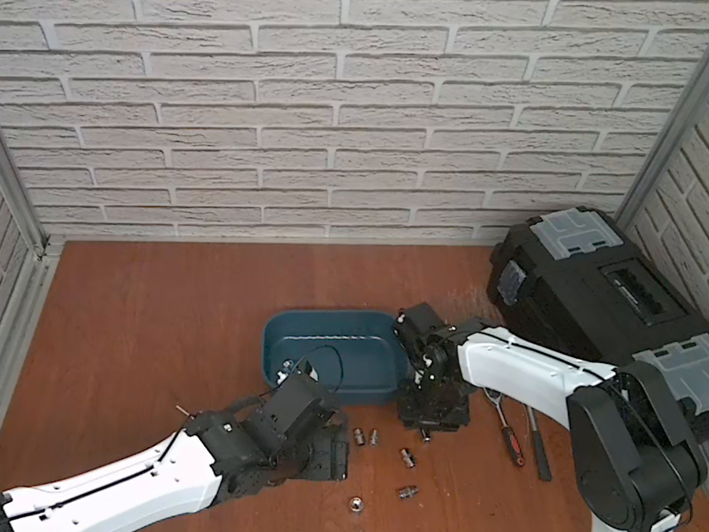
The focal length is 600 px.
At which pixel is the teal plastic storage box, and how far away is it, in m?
(366, 351), 1.078 m
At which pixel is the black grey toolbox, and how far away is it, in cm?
(567, 282), 94.8 cm
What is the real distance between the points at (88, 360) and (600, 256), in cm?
88.2
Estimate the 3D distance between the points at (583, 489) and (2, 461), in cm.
82.3
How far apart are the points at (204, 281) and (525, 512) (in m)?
0.69
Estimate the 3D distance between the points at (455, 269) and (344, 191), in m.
0.27
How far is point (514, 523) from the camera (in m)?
0.88
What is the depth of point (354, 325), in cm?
107.7
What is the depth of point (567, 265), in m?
0.97
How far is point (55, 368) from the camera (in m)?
1.05
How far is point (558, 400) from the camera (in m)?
0.57
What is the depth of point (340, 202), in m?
1.20
